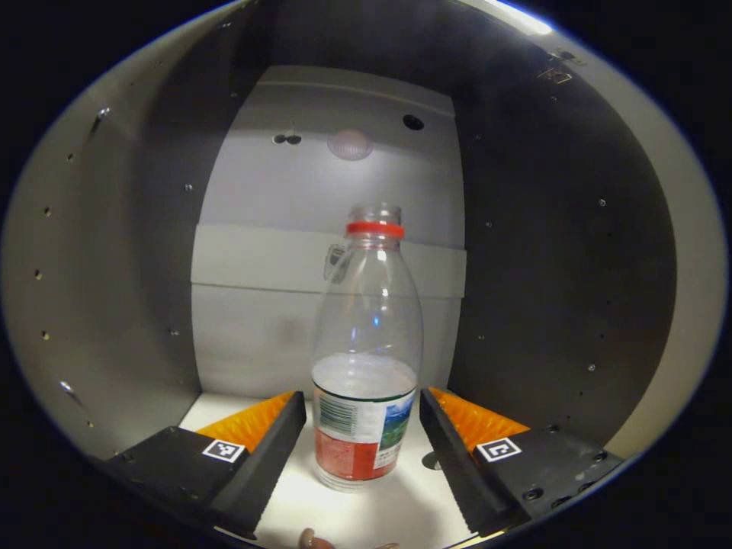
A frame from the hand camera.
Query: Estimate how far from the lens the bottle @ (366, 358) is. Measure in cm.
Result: Roughly 11.1 cm from the viewpoint.
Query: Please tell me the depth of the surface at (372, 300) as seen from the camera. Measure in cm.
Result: 11.5 cm, roughly.
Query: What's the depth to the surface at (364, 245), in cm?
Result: Estimated at 12.1 cm.
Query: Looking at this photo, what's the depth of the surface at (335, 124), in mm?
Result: Around 290 mm.
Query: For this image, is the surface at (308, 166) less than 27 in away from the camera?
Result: Yes
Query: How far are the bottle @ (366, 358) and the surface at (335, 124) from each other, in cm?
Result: 34.6 cm or so.
